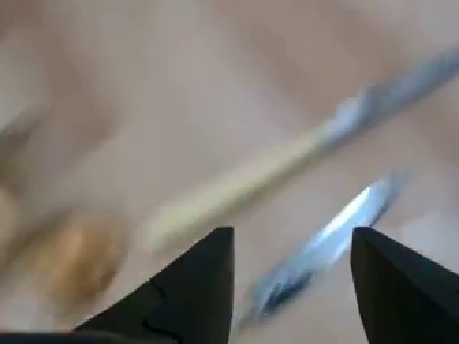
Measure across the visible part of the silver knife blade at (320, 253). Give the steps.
True size ≈ 1.7 cm
Edge pixels: (309, 239), (331, 265)
Size in pixels = sqrt((331 - 309)^2 + (265 - 239)^2) = 34 px
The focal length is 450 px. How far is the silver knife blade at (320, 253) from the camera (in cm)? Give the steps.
Distance = focal length * true size / size in pixels = 450 * 1.7 / 34 = 22.5 cm
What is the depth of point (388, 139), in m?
0.246
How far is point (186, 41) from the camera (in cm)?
30.3
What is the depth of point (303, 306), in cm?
21.9
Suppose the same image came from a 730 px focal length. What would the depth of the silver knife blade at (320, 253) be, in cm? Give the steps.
Distance = focal length * true size / size in pixels = 730 * 1.7 / 34 = 36.5 cm
